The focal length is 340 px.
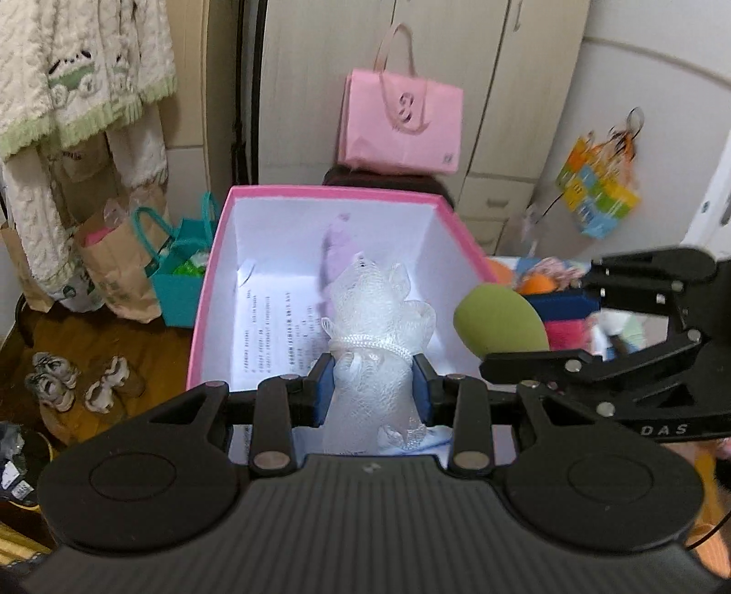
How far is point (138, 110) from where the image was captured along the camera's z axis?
24.86 inches

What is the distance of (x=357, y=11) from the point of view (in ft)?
2.184

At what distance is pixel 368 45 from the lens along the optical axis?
73.6 centimetres

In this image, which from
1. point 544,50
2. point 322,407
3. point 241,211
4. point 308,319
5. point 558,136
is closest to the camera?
point 322,407

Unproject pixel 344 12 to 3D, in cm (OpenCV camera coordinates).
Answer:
(-6.3, -68.0, 66.1)

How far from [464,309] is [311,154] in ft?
2.853

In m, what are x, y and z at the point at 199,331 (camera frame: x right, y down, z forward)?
(-0.090, 0.027, 0.164)

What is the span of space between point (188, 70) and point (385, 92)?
1.893 feet

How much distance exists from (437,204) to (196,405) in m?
0.292

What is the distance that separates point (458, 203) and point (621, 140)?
2.039ft

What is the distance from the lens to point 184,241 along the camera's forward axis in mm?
846

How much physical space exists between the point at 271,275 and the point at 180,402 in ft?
0.893

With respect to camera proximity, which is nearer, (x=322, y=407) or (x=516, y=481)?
(x=516, y=481)

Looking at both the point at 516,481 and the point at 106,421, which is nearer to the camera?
the point at 516,481

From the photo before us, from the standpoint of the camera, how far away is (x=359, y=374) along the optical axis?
0.469 feet

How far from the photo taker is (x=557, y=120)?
100.1 centimetres

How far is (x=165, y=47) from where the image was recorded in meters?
0.585

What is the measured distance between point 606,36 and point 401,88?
31.31 inches

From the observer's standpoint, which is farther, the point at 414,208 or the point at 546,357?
the point at 414,208

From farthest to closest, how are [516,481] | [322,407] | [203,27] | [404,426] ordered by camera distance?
[203,27] → [404,426] → [322,407] → [516,481]

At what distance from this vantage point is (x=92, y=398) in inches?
28.38

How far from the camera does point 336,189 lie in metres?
0.302

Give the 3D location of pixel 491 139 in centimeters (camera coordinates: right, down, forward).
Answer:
(40.6, -47.3, 101.1)
